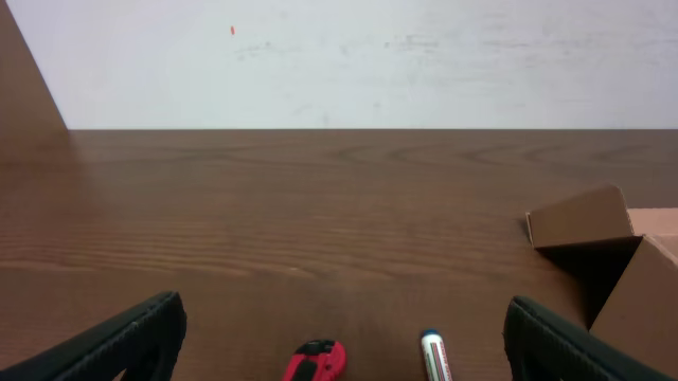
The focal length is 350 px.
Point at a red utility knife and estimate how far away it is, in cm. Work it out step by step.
Position in the image: (319, 358)
Edge pixels: (290, 360), (345, 360)
Apparent size = 345 − 290 = 55 px
Physical size ≈ 3.9 cm
Distance from the camera = focal length × physical size / apparent size = 350 × 3.9 / 55 = 24.8 cm
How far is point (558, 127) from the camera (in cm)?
57.2
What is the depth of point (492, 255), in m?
0.342
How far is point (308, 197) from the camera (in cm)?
43.6
